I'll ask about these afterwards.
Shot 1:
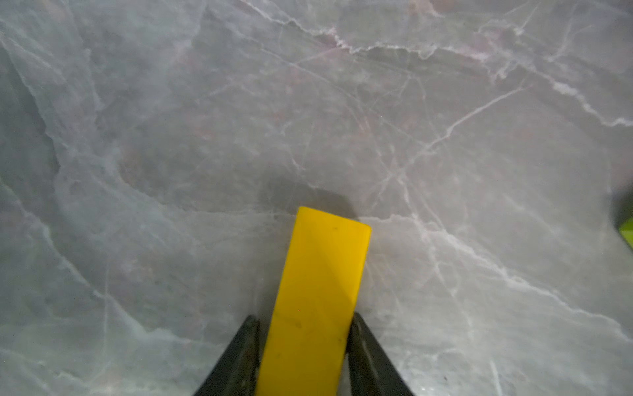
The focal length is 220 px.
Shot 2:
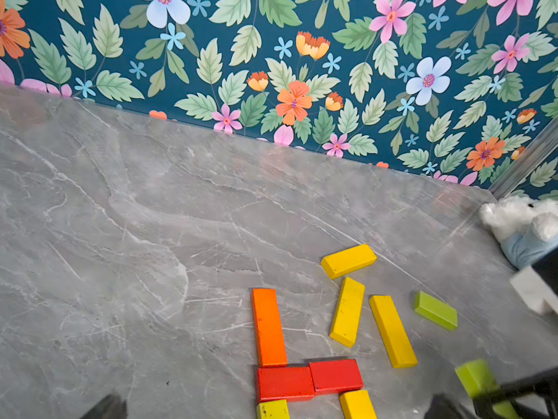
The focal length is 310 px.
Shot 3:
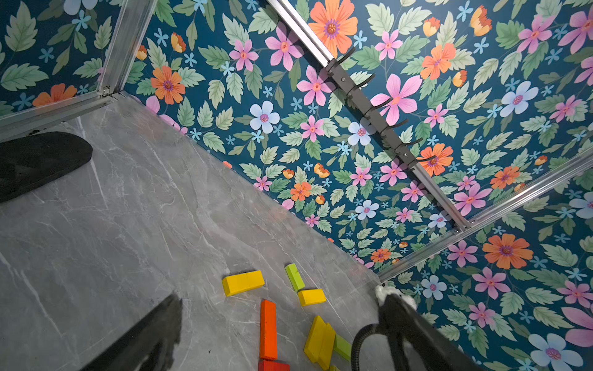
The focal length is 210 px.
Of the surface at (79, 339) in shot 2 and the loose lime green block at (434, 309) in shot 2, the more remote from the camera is the loose lime green block at (434, 309) in shot 2.
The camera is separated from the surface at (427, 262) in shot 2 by 53.2 cm.
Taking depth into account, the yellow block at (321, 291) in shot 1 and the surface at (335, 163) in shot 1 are 5.2 cm apart.
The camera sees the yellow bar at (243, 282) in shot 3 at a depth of 40.8 cm.
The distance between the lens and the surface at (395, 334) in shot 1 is 9.4 cm.
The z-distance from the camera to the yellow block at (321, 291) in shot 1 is 8.1 cm.
